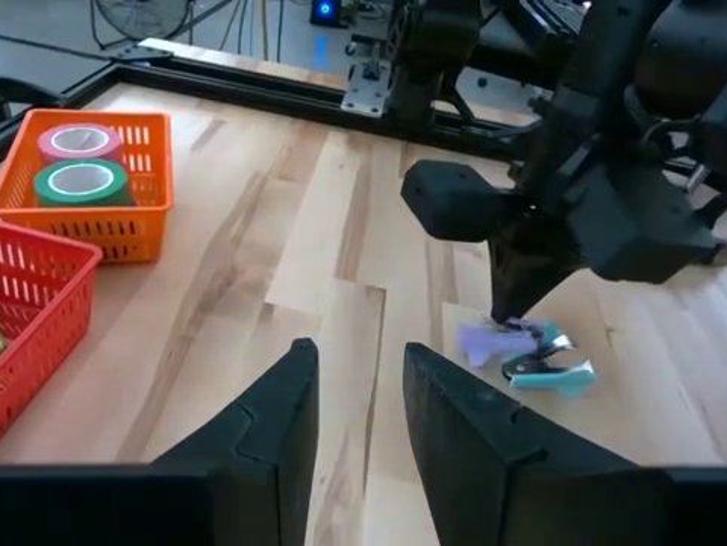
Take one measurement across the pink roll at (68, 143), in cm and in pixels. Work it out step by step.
Actual span ≈ 6.5 cm
Edges: (38, 144), (121, 142)
Span in the image = sqrt((121 - 38)^2 + (144 - 142)^2) = 83 px
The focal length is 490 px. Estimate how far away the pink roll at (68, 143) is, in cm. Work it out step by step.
Depth = focal length * actual span / span in the image = 490 * 6.5 / 83 = 38.4 cm
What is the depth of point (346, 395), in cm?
33.5
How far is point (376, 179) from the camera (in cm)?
57.8
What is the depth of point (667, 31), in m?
0.197
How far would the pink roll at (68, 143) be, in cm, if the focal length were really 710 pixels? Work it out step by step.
Depth = focal length * actual span / span in the image = 710 * 6.5 / 83 = 55.6 cm
